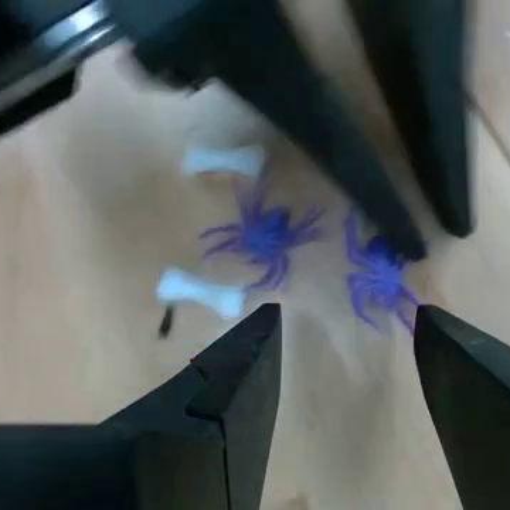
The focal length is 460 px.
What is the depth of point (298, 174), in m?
0.14
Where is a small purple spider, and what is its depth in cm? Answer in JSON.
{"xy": [377, 288], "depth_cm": 12.4}
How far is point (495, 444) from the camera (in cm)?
7.2
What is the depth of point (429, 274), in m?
0.12
